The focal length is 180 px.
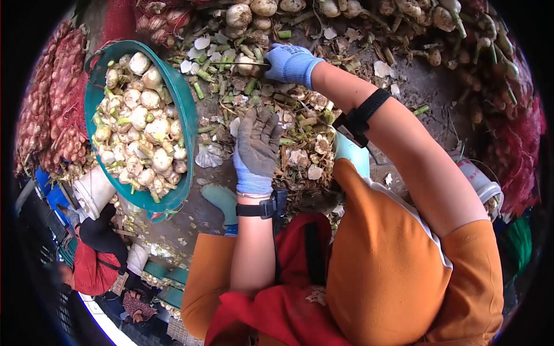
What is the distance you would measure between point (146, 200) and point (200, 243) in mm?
241

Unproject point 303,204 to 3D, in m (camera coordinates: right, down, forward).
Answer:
(0.059, 0.083, 0.491)

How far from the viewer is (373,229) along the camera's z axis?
6.12 inches

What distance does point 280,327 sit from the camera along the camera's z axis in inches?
5.75

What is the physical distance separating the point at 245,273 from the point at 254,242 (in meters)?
0.060

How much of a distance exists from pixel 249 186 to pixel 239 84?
0.241 m

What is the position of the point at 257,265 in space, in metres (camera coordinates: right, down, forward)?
(-0.045, 0.163, 0.286)

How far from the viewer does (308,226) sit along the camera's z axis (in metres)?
0.380

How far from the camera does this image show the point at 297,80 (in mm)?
271

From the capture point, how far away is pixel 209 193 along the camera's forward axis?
0.572 meters

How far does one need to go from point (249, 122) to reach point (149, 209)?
46.8 centimetres

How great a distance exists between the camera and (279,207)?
0.360m

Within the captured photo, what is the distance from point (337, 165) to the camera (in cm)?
32.4

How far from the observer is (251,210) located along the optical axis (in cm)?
31.2

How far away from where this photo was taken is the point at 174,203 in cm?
42.7

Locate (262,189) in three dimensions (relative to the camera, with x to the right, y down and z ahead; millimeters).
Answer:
(-36, 26, 317)

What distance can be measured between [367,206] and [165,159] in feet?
1.281

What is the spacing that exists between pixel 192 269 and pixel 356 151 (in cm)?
55.0
